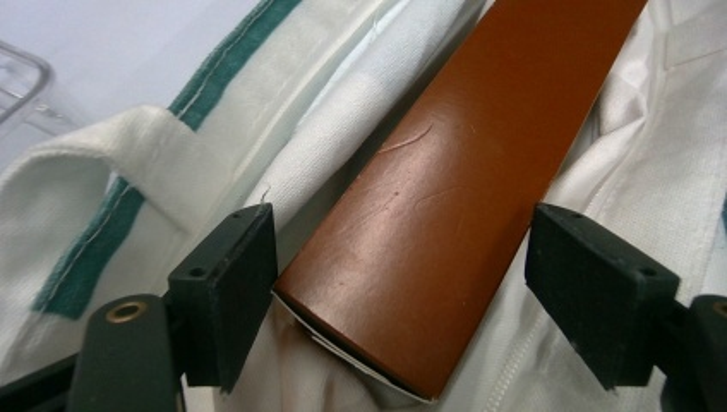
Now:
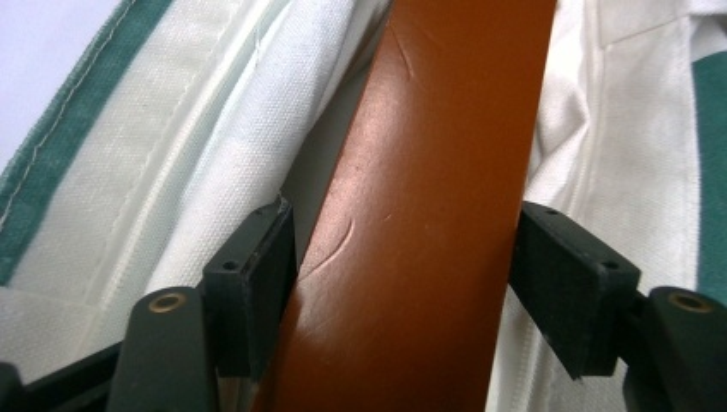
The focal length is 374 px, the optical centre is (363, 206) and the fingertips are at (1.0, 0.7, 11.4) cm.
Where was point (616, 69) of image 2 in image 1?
[677, 84]
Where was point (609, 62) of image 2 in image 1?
[670, 79]
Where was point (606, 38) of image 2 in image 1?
[670, 62]
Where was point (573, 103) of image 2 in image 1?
[634, 104]
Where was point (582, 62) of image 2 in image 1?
[647, 78]
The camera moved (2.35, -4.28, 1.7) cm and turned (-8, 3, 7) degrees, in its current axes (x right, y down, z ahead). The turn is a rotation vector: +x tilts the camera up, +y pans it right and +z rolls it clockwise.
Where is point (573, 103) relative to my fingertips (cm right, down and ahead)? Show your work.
Same point in image 1: (634, 104)
Lens distortion: small
Corrected for the turn = (634, 104) rotated by (8, -3, -7) degrees = (601, 18)
Disparity in y = 18 - 103 = -85 px
Pixels from centre = 18 - 206 = -188 px
Depth = (focal length * move down - pixels from centre * move ahead) / disparity = (374 * (-4.28) - (-188) * 1.7) / (-85) = (-1600.72 - (-319.6)) / (-85) = -1281.12 / (-85) = 15.1 cm
Right of the camera = (x - centre x) * depth / focal length = (573 - 363) * 15.1 / 374 = 8.5 cm
Down from the camera = (y - centre y) * depth / focal length = (103 - 206) * 15.1 / 374 = -4.2 cm
Offset = (right, down, depth) - fingertips = (8.5, -4.2, 15.1) - (1.0, 0.7, 11.4) = (7.5, -4.9, 3.7) cm
Between the fingers? no
